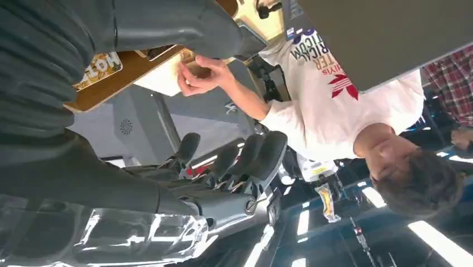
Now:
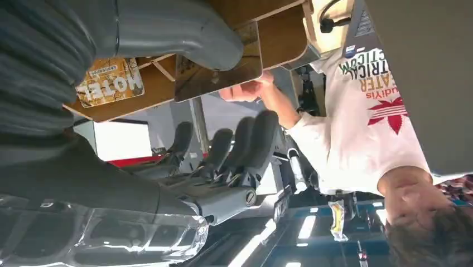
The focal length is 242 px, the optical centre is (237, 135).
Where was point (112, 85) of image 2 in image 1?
[95, 67]
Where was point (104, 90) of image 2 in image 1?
[87, 73]
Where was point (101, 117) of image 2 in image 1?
[86, 105]
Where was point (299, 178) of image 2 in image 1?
[283, 172]
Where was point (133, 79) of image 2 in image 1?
[111, 59]
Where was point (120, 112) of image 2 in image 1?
[104, 96]
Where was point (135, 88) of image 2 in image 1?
[114, 65]
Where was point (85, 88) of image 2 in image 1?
hidden
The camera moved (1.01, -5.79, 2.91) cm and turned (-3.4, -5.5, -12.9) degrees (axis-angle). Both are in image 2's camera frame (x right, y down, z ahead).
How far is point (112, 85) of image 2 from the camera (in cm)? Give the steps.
In image 1: (95, 67)
Lens distortion: small
Corrected for the turn = (95, 67) rotated by (3.4, 5.5, 12.9) degrees = (141, 28)
Parallax in y = 28 - 85 = -57 px
Pixels from centre = 28 - 135 = -107 px
Depth = (focal length * move down - pixels from centre * move ahead) / parallax = (242 * (-5.79) - (-107) * 2.91) / (-57) = (-1401.18 - (-311.37)) / (-57) = -1089.81 / (-57) = 19.1 cm
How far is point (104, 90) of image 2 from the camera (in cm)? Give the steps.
In image 1: (87, 73)
Lens distortion: small
Corrected for the turn = (87, 73) rotated by (3.4, 5.5, 12.9) degrees = (133, 32)
Parallax in y = 32 - 90 = -58 px
Pixels from centre = 32 - 135 = -103 px
Depth = (focal length * move down - pixels from centre * move ahead) / parallax = (242 * (-5.79) - (-103) * 2.91) / (-58) = (-1401.18 - (-299.73)) / (-58) = -1101.45 / (-58) = 19.0 cm
